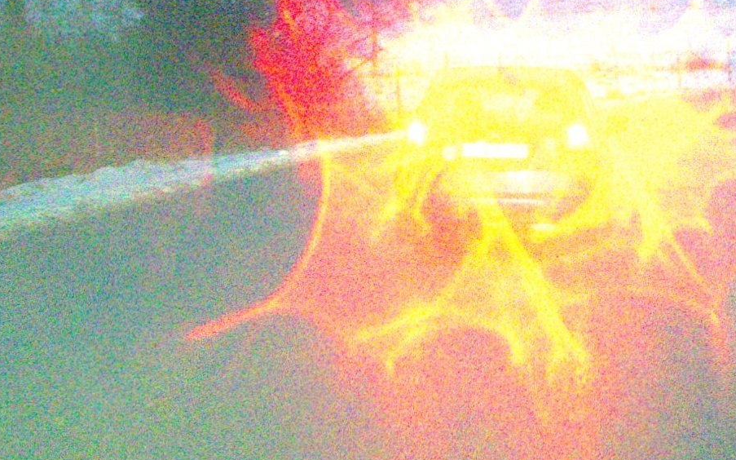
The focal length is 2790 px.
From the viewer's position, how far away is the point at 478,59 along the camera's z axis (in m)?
21.7

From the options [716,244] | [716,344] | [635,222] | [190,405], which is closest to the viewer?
[190,405]

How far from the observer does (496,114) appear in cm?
2160

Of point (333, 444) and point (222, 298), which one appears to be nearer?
point (333, 444)

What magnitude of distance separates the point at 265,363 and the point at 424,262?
6.94 metres

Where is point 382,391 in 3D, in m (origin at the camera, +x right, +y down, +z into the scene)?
(0.07, 0.77, 13.43)

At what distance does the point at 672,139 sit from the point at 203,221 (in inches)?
210

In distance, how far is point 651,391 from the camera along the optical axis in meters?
13.6

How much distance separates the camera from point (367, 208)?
2174 centimetres

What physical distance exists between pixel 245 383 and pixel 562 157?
8252 mm

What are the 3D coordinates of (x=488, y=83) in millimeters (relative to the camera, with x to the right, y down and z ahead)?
(937, -1126, 21628)

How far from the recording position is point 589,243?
856 inches

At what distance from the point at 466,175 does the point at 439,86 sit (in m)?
0.72

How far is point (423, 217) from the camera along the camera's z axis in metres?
21.7

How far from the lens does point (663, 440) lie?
38.8 ft

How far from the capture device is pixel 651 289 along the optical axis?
19.0 meters

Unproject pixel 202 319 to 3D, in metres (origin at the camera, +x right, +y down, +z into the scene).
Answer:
(-0.99, 0.53, 16.86)

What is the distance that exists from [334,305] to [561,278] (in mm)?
3869

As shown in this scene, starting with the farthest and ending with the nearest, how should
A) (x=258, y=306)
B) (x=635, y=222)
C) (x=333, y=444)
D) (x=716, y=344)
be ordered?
1. (x=635, y=222)
2. (x=258, y=306)
3. (x=716, y=344)
4. (x=333, y=444)

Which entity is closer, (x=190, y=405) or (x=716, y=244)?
(x=190, y=405)

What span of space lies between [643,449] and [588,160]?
9988mm

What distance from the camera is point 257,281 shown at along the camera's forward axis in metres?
19.6

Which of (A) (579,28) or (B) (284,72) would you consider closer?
(A) (579,28)
